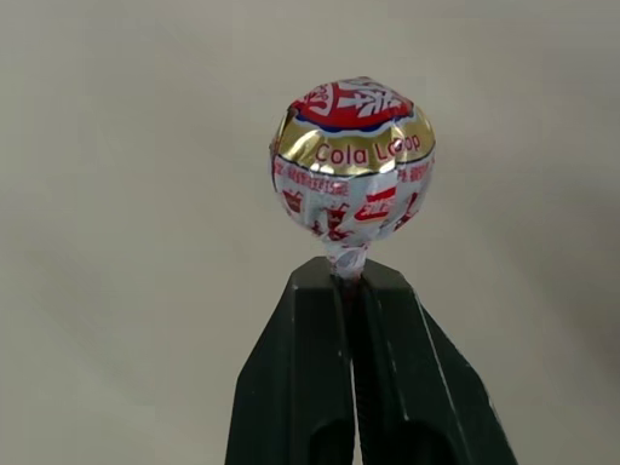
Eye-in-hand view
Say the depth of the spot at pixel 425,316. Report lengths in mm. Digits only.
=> 74
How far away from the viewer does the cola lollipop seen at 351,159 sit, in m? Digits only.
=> 0.075
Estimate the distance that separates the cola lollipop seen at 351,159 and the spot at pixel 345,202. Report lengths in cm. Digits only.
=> 0.7
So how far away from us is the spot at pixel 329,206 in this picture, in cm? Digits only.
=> 7.8
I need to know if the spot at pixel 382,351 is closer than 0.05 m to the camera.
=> no
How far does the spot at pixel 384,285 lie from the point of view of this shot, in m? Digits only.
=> 0.081
